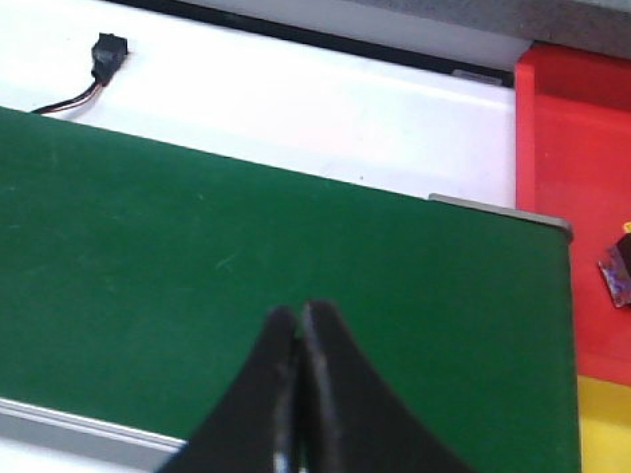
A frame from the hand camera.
Vertical direction in the photo, the red tray at pixel <615, 134> to the small black connector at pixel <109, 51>: up.
Horizontal side of the small black connector where the fingertips appear: right
For the small black connector to get to the red tray at pixel <615, 134>, it must be dragged across the image to the right.
